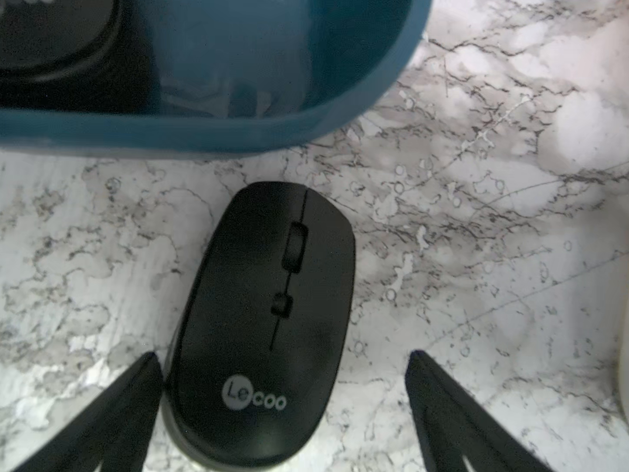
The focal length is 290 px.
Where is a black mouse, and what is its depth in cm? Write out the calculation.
Position in the image: (256, 348)
Edges: (188, 302), (340, 357)
Size in the image = √((340 - 188)² + (357 - 302)²) = 162 px
Actual size ≈ 5.9 cm
Distance from the camera = focal length × actual size / size in the image = 290 × 5.9 / 162 = 10.6 cm
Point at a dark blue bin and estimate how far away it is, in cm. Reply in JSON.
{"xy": [288, 34], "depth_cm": 13.2}
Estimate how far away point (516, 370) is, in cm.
15.0
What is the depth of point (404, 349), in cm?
13.7
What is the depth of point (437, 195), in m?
0.15
